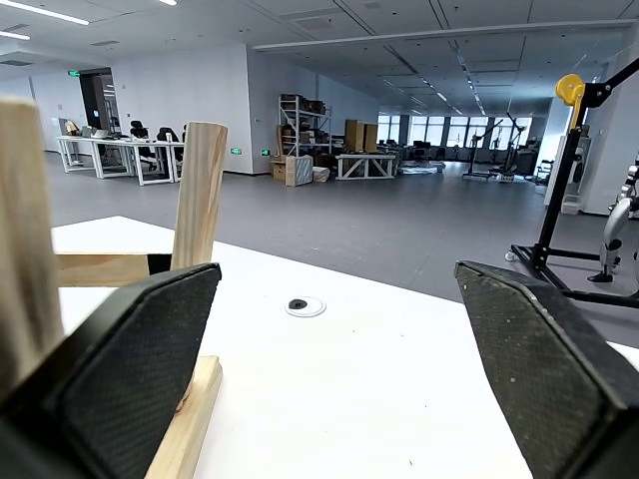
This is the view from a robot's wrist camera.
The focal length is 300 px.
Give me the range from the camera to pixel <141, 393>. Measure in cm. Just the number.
6.0

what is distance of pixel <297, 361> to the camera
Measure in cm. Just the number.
33.5

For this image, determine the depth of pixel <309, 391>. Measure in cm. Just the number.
29.6

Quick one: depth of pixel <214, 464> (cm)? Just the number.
22.8

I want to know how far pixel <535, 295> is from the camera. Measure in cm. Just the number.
6.6

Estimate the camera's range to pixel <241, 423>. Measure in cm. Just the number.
26.2

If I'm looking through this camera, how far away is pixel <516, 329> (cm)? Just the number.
6.9

